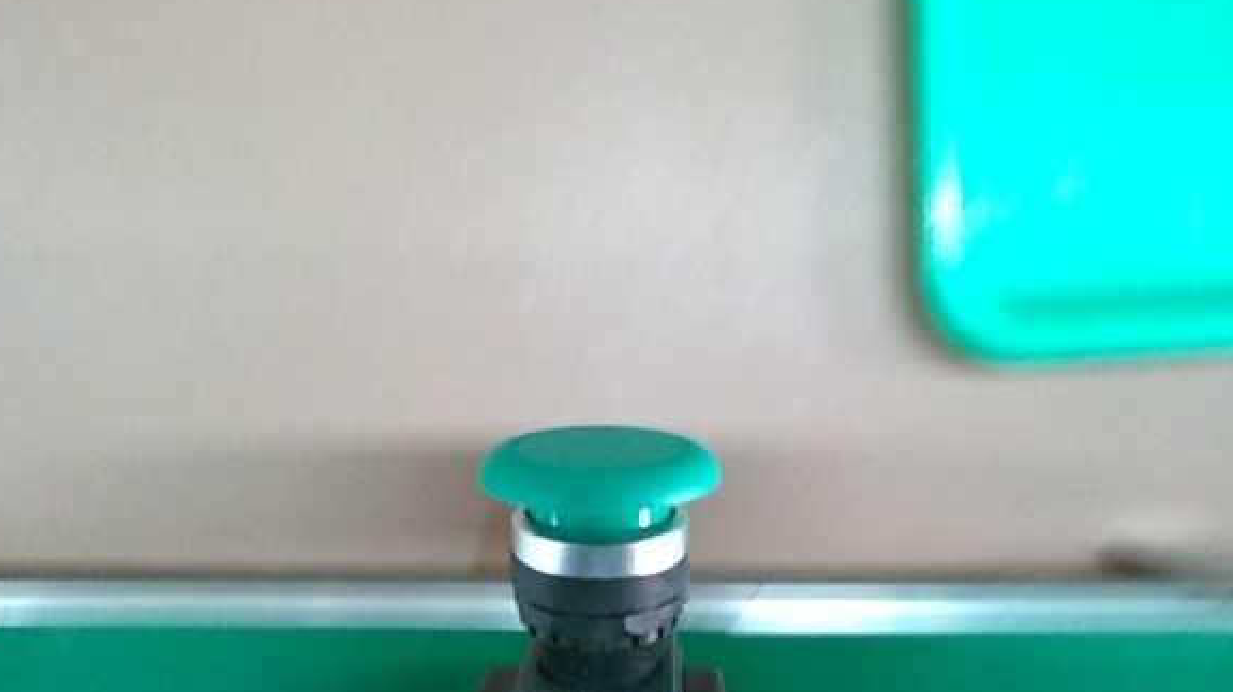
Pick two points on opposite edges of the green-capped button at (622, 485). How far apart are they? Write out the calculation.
True span ≈ 3.7 cm
Opposite edges: (483, 485), (717, 485)
Apparent span = 717 − 483 = 234 px
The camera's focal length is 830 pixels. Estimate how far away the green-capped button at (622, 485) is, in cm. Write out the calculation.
Distance from the camera = focal length × true span ÷ apparent span = 830 × 3.7 ÷ 234 = 13.1 cm
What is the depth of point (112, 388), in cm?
25.8
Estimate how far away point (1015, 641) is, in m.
0.196
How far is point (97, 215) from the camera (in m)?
0.254
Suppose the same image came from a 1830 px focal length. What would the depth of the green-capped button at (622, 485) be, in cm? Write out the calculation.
Distance from the camera = focal length × true span ÷ apparent span = 1830 × 3.7 ÷ 234 = 28.9 cm
